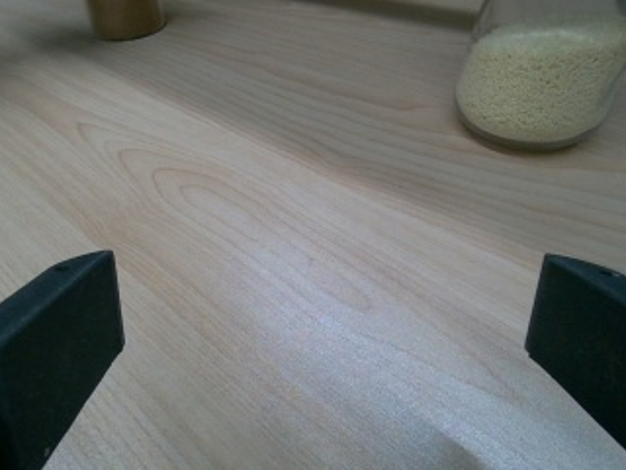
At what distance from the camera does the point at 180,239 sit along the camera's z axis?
0.224 meters

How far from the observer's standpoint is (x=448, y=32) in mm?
448

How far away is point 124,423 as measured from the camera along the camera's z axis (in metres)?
0.157

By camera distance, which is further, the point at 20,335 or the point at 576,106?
the point at 576,106

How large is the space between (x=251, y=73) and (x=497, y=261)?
0.893 feet

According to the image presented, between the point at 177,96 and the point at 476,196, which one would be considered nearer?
the point at 476,196

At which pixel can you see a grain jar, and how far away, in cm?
(550, 79), 24.6 cm

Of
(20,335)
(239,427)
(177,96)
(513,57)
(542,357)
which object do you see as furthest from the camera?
(177,96)

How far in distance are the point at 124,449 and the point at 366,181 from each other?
0.186m

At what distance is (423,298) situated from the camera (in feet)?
0.644

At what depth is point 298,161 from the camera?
0.910ft

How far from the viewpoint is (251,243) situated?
0.221m

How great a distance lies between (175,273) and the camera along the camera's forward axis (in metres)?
0.207

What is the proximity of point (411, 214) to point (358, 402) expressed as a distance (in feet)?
0.372

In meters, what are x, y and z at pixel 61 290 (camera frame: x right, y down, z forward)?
(-0.043, 0.009, 0.069)

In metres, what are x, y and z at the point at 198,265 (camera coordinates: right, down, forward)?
(-0.058, 0.015, 0.211)

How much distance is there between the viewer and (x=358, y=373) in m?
0.170

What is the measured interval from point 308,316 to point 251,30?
15.08 inches
